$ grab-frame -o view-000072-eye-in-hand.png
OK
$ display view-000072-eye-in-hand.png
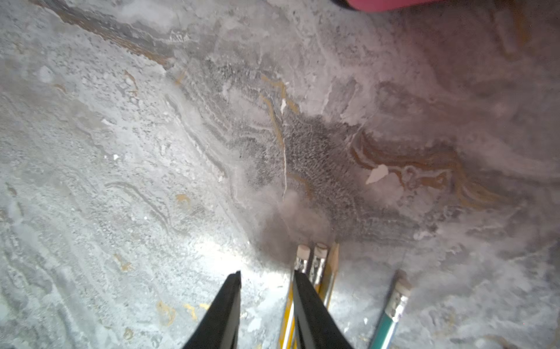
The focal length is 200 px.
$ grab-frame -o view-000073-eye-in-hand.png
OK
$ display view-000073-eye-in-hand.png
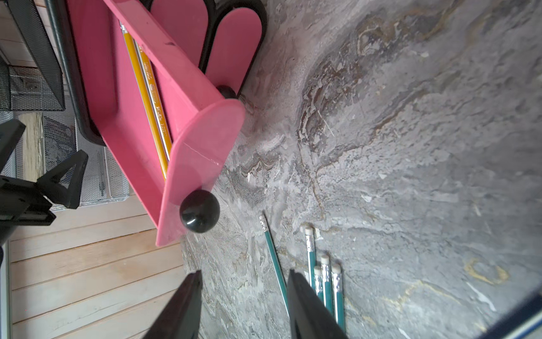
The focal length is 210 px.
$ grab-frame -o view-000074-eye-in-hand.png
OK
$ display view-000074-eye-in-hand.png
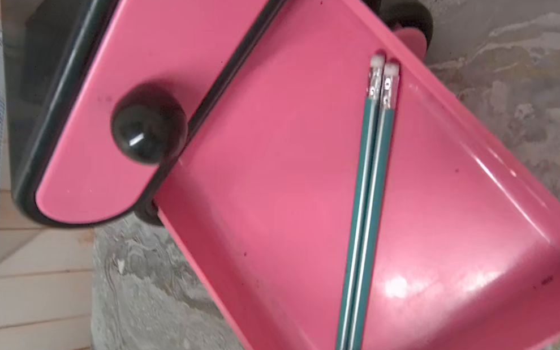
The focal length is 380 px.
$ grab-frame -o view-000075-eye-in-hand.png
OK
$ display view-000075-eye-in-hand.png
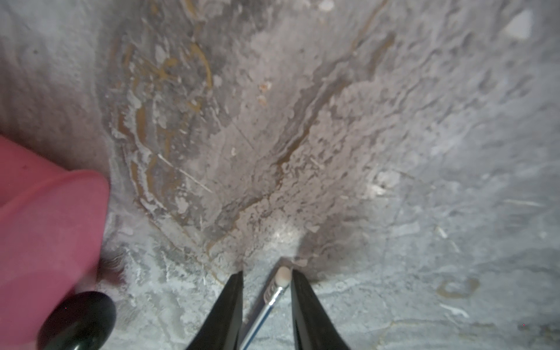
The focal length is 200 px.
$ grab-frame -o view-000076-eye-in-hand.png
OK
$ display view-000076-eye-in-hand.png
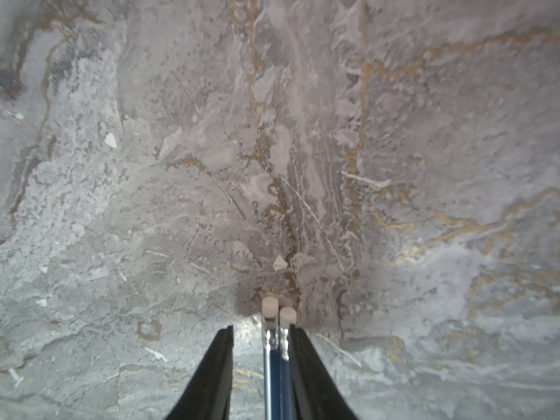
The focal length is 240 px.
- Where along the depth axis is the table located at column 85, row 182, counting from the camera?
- 9.9cm.
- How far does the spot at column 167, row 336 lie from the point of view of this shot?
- 11.1cm.
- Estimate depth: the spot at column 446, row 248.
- 9.1cm.
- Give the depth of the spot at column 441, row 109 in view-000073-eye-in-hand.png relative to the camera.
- 12.7cm.
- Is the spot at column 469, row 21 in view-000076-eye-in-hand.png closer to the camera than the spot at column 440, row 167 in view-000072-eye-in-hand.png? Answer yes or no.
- Yes.
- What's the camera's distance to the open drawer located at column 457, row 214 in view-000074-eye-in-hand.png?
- 17.2cm.
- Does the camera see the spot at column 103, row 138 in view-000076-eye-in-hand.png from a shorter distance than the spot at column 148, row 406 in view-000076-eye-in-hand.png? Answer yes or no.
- Yes.
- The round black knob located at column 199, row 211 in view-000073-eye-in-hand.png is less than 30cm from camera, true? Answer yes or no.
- Yes.
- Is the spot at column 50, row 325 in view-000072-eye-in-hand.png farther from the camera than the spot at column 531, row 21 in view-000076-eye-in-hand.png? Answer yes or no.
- Yes.
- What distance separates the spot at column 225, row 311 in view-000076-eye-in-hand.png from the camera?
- 10.5cm.
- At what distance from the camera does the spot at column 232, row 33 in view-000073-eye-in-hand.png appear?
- 18.6cm.
